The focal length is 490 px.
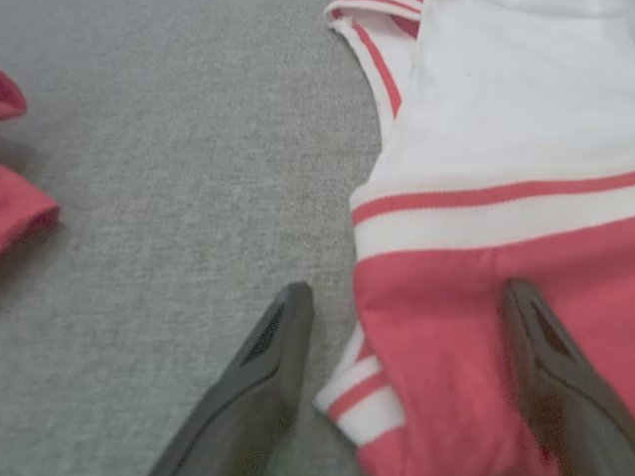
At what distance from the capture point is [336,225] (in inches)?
4.58

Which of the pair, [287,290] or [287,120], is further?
[287,120]

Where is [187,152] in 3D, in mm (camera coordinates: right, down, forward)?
(-35, -24, 144)

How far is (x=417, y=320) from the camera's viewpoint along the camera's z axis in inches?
3.67

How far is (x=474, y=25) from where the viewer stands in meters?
0.149

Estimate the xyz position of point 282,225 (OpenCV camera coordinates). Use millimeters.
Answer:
(-8, -3, 119)

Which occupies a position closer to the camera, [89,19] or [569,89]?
[569,89]

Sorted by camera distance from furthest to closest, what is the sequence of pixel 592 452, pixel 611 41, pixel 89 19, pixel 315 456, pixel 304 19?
pixel 89 19, pixel 304 19, pixel 611 41, pixel 315 456, pixel 592 452

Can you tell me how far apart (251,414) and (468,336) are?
0.043 m

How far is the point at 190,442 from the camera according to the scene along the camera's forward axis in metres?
0.069

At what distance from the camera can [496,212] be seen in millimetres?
100

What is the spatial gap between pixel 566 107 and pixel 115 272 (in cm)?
11.8

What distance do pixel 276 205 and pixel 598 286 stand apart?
77 millimetres

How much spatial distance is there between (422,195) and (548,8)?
10.0 centimetres

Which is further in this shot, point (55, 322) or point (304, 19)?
point (304, 19)

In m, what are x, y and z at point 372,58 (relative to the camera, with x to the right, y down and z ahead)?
(0.018, -0.059, 0.160)

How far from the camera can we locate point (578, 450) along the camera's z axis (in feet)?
0.207

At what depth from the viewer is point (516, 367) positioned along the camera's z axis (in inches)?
3.20

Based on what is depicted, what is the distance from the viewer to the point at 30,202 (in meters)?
0.127

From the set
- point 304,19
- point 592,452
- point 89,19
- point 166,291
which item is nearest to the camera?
point 592,452

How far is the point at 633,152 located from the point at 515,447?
0.075 m

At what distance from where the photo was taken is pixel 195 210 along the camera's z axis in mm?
128

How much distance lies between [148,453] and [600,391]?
78mm
